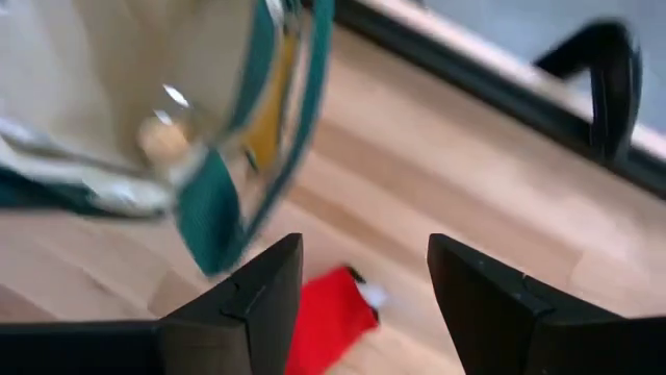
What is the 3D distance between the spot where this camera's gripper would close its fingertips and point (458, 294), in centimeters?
3.2

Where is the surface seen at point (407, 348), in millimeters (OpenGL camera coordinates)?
(52, -123, -256)

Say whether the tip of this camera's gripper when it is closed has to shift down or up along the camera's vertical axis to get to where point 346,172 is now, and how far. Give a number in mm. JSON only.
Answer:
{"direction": "up", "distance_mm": 30}

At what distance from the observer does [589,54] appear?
0.236m

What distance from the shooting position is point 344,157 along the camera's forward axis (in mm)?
259

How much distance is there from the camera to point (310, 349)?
20.3cm

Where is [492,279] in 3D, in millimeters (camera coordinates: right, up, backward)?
(33, -20, -72)

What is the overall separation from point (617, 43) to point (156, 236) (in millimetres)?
354

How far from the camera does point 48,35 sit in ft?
0.594

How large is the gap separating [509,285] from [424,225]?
0.622ft

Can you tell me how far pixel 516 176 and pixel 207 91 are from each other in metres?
0.244

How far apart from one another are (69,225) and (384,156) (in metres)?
0.258

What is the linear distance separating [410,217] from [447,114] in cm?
8.3

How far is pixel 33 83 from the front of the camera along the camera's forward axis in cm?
17.7

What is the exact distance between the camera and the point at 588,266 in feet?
0.820

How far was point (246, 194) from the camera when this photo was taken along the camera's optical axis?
25.8 centimetres

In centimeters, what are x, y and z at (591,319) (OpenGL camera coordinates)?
(4.2, -2.2, -5.5)

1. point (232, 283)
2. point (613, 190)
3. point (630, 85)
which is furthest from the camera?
point (613, 190)

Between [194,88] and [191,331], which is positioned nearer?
[191,331]

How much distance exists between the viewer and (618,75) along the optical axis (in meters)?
0.214

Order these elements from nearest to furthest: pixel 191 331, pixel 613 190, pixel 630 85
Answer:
pixel 191 331 < pixel 630 85 < pixel 613 190

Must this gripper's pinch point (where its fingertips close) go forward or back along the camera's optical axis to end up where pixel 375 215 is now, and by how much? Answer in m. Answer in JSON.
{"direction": "forward", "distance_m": 0.149}

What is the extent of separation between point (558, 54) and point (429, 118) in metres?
0.102

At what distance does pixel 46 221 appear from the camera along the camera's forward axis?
0.268 metres

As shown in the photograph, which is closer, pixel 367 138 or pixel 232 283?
pixel 232 283

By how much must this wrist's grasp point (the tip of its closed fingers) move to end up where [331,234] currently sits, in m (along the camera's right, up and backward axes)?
(-0.017, -0.018, -0.150)
